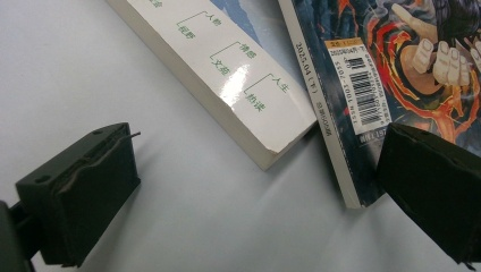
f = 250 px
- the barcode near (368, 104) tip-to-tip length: 2.1 cm
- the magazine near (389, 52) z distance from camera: 10.8 cm
